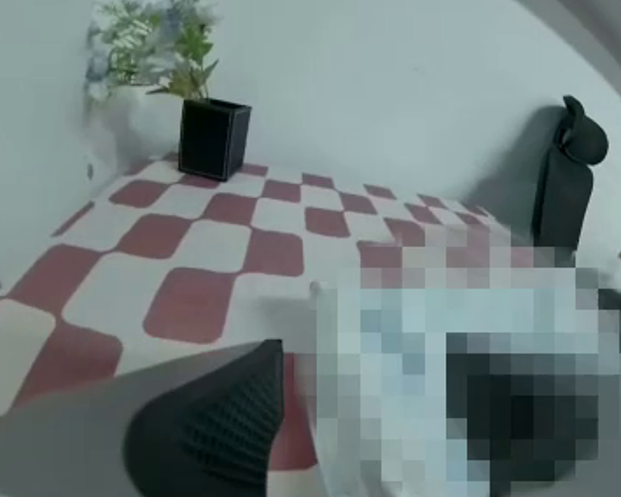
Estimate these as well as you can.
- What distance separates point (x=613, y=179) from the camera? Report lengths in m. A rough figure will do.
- The z-distance from the camera to point (x=613, y=179) is 0.67 meters.
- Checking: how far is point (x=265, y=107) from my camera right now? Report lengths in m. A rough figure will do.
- The z-distance from the camera to point (x=265, y=107) is 0.52 meters.
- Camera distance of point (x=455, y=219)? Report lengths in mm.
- Point (x=455, y=219) has a depth from the camera of 509 millimeters.
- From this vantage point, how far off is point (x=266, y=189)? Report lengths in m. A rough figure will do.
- Point (x=266, y=189) has a depth from the camera of 0.44 meters.
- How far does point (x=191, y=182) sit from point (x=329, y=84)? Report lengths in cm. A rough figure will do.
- Taking depth into account, point (x=329, y=84) and point (x=191, y=182) are 34 centimeters apart.
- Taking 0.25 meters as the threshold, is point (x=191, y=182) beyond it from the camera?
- Yes.
